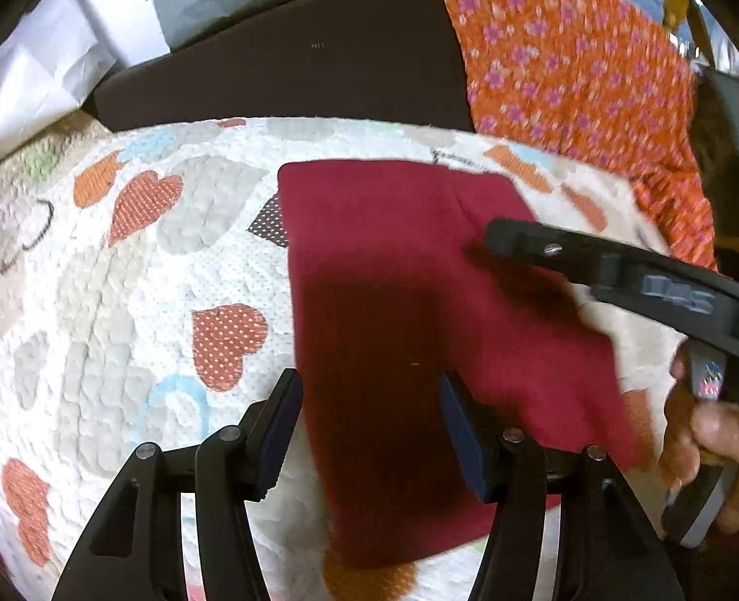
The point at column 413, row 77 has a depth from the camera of thirty-three centimetres.
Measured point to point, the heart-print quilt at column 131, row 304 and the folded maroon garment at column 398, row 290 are twenty centimetres apart.
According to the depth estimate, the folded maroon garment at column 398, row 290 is sixteen centimetres from the camera.
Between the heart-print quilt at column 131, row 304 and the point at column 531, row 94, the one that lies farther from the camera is the point at column 531, row 94.
